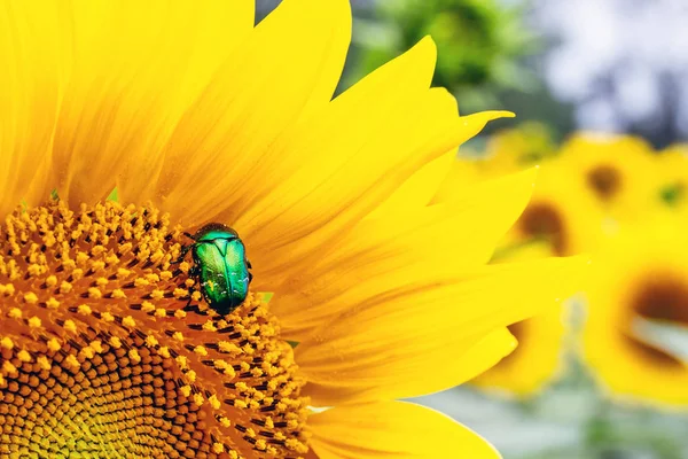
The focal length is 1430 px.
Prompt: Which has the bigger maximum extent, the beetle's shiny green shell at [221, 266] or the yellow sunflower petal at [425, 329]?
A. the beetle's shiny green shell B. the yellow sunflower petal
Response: B

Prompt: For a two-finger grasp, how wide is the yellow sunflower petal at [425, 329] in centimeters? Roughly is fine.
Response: 2 cm

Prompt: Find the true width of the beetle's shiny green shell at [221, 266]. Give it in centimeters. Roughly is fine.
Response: 1 cm

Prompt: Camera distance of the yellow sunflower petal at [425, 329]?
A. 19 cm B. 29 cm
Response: B

